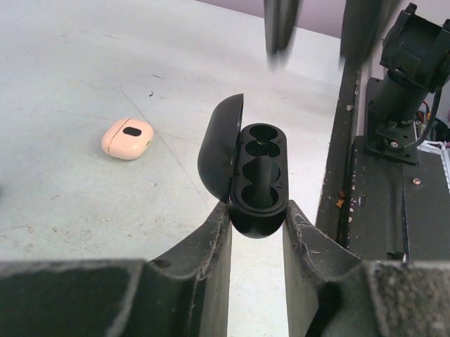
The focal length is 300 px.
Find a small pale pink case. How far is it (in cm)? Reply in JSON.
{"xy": [128, 137], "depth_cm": 31.7}
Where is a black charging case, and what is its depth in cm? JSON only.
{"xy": [256, 169], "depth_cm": 12.9}
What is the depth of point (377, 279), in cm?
3.4
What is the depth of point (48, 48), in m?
0.448
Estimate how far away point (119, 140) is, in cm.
31.3
